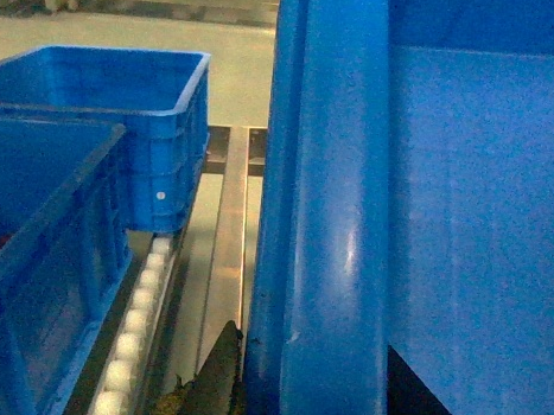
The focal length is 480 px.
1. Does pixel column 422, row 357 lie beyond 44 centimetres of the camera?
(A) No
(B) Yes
(A) No
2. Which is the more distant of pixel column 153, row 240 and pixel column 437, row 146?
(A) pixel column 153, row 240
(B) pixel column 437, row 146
(A) pixel column 153, row 240
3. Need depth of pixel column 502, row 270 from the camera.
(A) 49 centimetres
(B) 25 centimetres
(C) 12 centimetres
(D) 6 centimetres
(B) 25 centimetres
